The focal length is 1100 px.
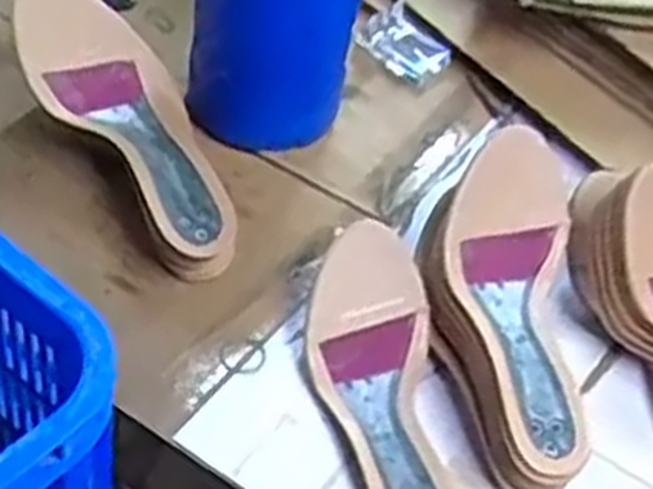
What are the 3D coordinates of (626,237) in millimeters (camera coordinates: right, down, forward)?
(189, -3, 735)

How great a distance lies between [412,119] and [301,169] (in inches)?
4.73

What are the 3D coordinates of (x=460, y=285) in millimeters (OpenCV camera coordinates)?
(84, 27, 716)

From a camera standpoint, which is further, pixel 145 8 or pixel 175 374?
pixel 145 8

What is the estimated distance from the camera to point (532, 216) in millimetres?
747

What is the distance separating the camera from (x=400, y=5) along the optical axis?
39.06 inches

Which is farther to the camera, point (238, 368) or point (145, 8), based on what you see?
point (145, 8)

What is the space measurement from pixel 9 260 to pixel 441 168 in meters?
0.428

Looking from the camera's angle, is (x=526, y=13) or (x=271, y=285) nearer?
(x=271, y=285)

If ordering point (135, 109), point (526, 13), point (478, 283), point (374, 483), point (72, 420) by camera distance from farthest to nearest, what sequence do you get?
point (526, 13)
point (135, 109)
point (478, 283)
point (374, 483)
point (72, 420)

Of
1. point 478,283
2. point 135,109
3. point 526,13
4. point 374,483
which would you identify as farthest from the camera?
point 526,13

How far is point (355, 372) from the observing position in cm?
71.8

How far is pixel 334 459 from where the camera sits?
665mm

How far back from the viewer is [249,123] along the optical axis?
2.872 feet

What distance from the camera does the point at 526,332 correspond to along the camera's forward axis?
27.38 inches

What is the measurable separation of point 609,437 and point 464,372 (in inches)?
4.01

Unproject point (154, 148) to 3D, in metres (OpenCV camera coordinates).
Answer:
(-0.120, -0.067, 0.771)

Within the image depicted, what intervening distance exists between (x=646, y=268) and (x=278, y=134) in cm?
29.6

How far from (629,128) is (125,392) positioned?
1.617 ft

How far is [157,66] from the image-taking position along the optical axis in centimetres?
86.2

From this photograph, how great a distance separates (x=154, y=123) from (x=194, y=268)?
0.386 ft

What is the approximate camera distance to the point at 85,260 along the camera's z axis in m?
0.769

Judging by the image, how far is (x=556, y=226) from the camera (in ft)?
2.455
